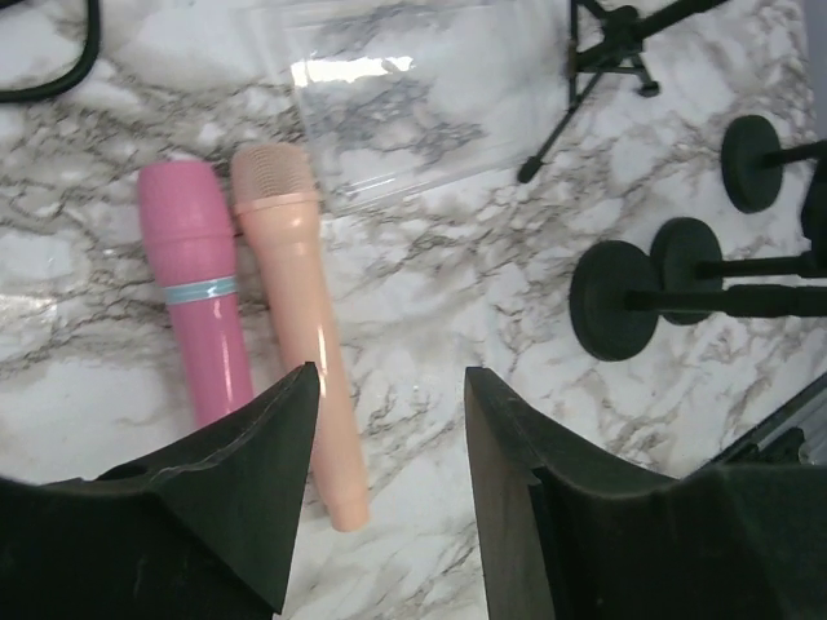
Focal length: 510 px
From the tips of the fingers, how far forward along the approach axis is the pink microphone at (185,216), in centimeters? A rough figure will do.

12 centimeters

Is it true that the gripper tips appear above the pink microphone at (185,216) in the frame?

no

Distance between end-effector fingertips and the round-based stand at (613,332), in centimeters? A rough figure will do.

34 centimeters

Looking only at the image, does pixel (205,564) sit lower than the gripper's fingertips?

yes

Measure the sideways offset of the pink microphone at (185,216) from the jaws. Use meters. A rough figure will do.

left: 0.11 meters

